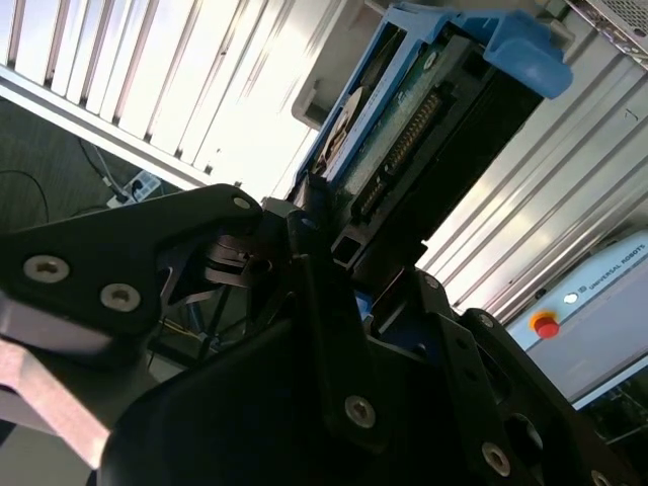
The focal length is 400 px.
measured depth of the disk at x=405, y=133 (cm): 11
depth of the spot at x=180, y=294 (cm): 11
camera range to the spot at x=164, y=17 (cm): 41
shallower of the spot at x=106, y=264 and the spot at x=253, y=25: spot at x=106, y=264
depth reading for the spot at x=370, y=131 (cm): 15
